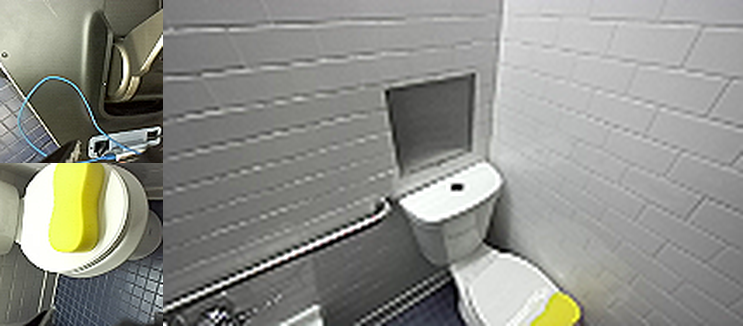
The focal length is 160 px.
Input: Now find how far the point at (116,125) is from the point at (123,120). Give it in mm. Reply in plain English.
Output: It comes to 21 mm.
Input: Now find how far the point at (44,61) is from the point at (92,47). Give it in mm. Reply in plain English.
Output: It comes to 96 mm.
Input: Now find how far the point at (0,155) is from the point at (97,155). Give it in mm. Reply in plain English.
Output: It comes to 473 mm.
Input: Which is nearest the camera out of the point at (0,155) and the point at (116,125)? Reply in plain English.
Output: The point at (116,125) is the nearer one.
